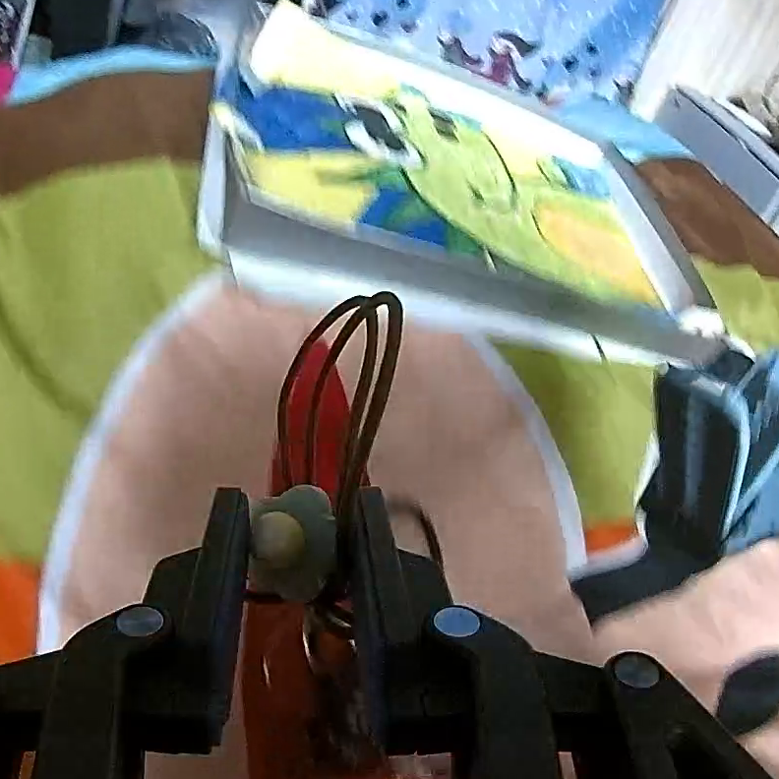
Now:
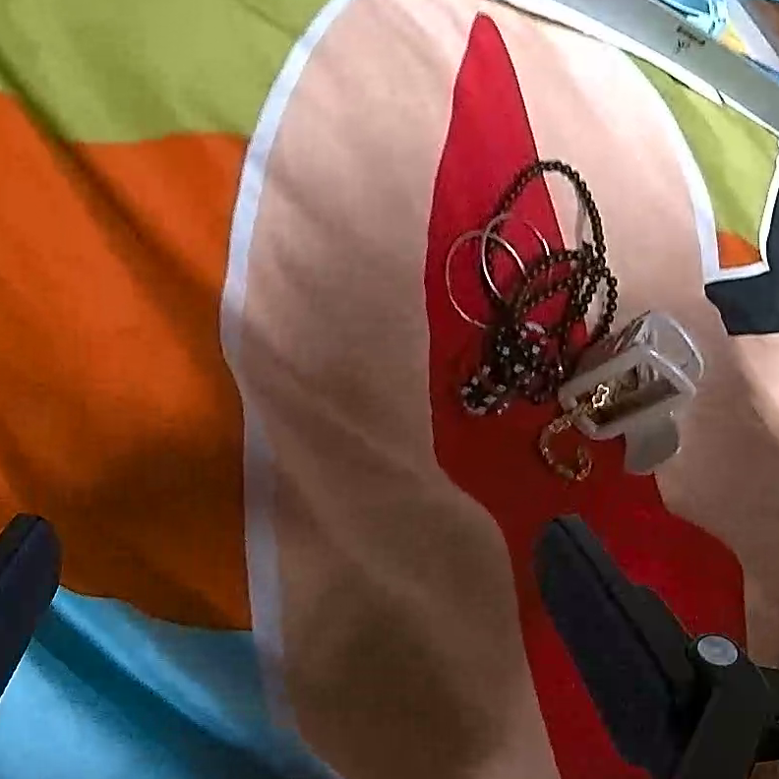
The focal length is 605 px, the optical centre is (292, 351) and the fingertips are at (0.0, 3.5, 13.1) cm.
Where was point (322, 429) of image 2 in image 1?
out of view
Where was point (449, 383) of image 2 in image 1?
out of view
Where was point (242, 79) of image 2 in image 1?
[31, 480]
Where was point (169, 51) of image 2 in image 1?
out of view
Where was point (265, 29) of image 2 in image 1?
[51, 414]
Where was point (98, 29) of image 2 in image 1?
out of view
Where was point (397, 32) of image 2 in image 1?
[206, 385]
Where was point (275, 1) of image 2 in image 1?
[69, 356]
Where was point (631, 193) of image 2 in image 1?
[483, 513]
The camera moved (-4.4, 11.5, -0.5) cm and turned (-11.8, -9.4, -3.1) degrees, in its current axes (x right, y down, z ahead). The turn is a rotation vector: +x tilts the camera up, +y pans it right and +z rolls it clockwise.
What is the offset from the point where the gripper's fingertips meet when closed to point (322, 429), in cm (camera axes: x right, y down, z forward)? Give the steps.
Match in image 1: out of view, so can't triangulate
Depth by eye ~ 19.4 cm
Right of the camera = (x - centre x) * depth / focal length = (322 - 292) * 19.4 / 605 = 1.0 cm
Down from the camera = (y - centre y) * depth / focal length = (429 - 351) * 19.4 / 605 = 2.5 cm
From the fingertips = (right, down, depth) - fingertips = (1.0, 2.5, 19.4) - (0.0, 3.5, 13.1) = (1.0, -1.0, 6.3) cm
Is that point where the fingertips would close? no
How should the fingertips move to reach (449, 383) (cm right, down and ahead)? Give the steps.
Match in image 1: out of view, so can't triangulate
Depth by eye ~ 23.3 cm
Right of the camera ~ 6.2 cm
Down from the camera ~ 1.3 cm
From the fingertips = (right, down, depth) - fingertips = (6.2, 1.3, 23.3) - (0.0, 3.5, 13.1) = (6.2, -2.2, 10.2) cm
Is that point where the fingertips would close? no
